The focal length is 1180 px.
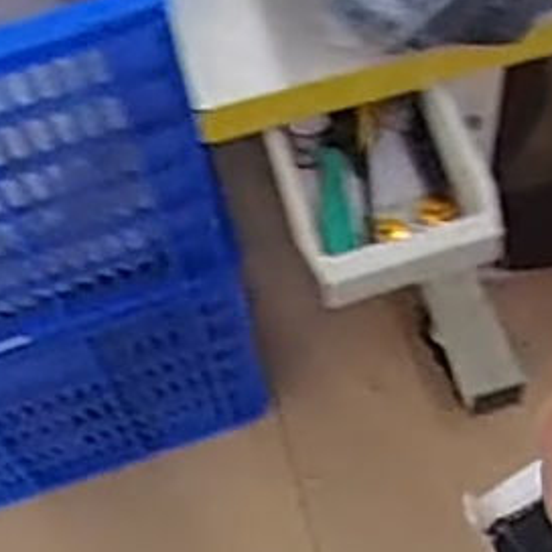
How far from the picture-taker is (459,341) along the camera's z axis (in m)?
1.434

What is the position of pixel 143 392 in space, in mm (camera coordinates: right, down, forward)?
(-140, 122, 1258)

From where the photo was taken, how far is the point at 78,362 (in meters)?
1.161

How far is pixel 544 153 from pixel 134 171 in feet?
2.184

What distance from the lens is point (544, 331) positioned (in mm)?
1360

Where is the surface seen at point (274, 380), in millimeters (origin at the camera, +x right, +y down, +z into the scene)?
(-1, 121, 1396)

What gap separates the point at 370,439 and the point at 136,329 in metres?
0.390

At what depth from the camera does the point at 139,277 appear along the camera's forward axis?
106.2 cm

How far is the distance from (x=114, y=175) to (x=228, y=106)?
8.08 inches

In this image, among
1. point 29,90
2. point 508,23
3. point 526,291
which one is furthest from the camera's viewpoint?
point 526,291

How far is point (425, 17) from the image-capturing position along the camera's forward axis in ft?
2.134

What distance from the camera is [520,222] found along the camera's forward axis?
1345 millimetres

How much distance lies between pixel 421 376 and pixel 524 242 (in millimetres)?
207

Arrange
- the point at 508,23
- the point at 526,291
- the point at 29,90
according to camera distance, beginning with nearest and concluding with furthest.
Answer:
the point at 508,23, the point at 29,90, the point at 526,291

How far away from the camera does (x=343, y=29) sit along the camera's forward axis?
67.7 centimetres

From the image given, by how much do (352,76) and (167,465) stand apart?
2.455 ft

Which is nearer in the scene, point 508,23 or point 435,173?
point 508,23

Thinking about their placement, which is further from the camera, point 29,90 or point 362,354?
point 362,354

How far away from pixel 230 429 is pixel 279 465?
0.071 m

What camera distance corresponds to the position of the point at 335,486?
55.27 inches

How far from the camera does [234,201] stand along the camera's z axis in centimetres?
125.1

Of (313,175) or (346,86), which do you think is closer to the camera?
(346,86)

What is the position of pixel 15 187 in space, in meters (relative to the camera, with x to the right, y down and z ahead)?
(-0.198, -0.067, 0.890)
